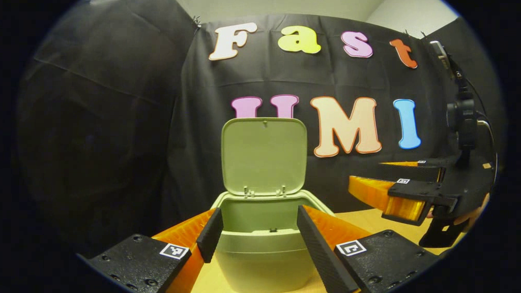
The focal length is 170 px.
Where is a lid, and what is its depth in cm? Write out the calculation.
Pixel: (265, 141)
Edges: (221, 157), (306, 157)
Span in the image = 306 - 221 = 85 px
Real span ≈ 19.2 cm
Distance from the camera = focal length × real span / span in the image = 170 × 19.2 / 85 = 38.4 cm
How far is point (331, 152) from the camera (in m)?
0.685
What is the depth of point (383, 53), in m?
0.642
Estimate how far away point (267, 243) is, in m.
0.191
